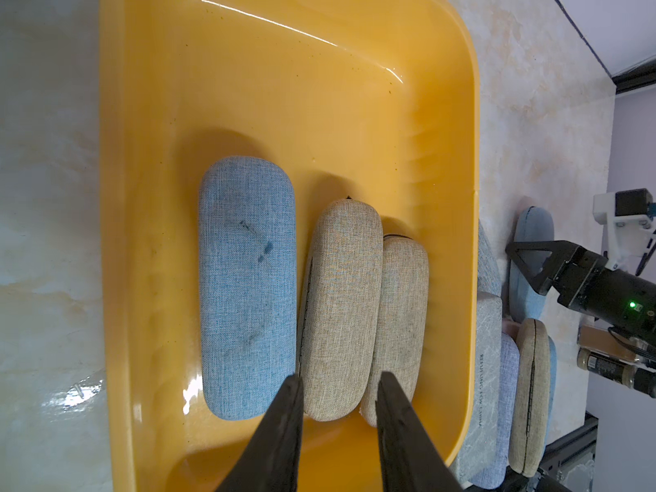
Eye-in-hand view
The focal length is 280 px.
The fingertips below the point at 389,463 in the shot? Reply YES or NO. NO
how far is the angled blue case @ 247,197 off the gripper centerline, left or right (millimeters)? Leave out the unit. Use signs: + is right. -52
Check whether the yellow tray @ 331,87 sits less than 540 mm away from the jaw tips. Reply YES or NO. YES
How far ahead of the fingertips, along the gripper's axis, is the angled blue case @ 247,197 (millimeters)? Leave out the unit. 95
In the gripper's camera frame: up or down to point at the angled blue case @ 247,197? up
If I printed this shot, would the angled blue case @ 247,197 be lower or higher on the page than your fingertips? higher
